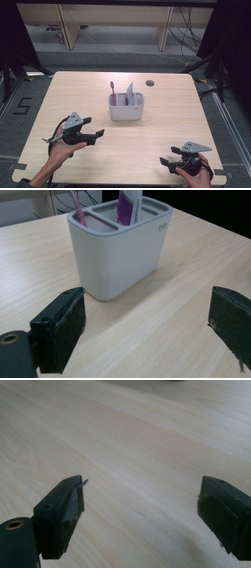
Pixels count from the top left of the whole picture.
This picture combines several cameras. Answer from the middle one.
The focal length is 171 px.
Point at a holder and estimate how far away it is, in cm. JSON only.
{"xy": [119, 245], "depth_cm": 19.6}
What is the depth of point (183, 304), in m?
0.271
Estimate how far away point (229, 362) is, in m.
0.209
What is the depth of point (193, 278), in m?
0.322
